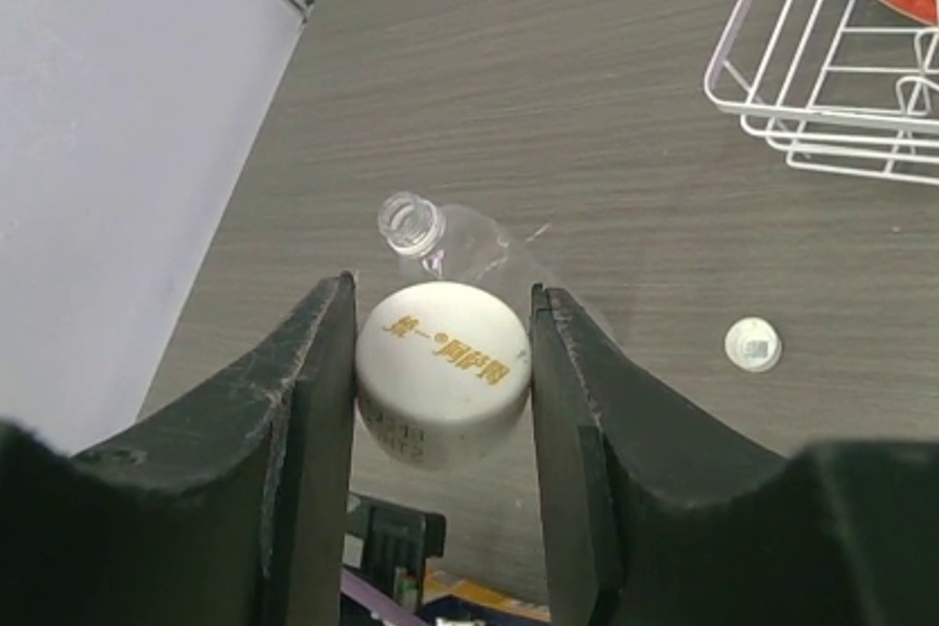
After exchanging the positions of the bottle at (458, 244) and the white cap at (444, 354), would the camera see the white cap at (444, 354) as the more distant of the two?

yes

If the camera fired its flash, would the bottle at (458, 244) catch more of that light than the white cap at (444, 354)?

no

